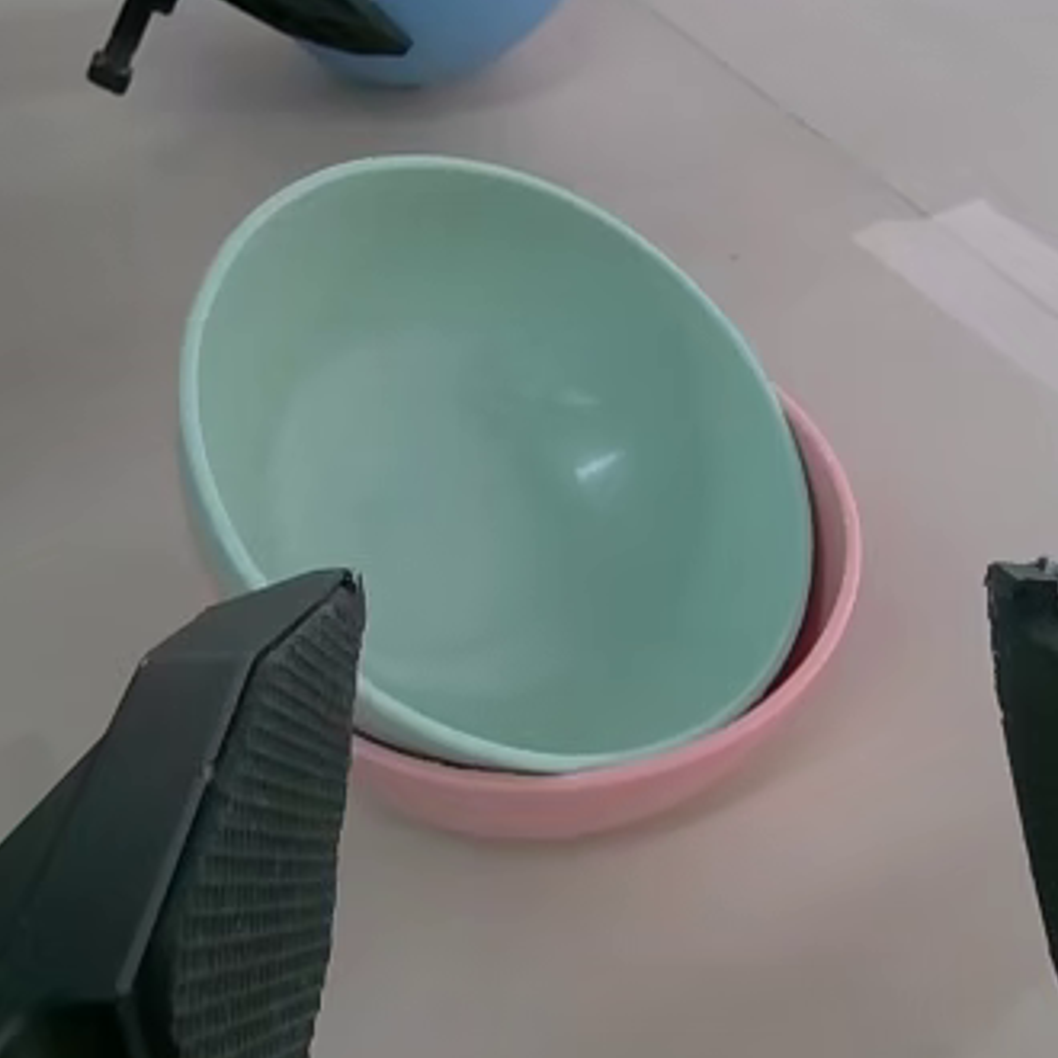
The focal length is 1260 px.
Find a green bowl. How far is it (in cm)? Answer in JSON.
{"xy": [460, 392], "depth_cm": 28.7}
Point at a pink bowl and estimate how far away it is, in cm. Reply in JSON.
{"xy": [495, 806], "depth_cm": 23.1}
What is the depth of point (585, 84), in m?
0.490
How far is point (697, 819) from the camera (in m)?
0.275
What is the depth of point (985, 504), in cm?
34.6
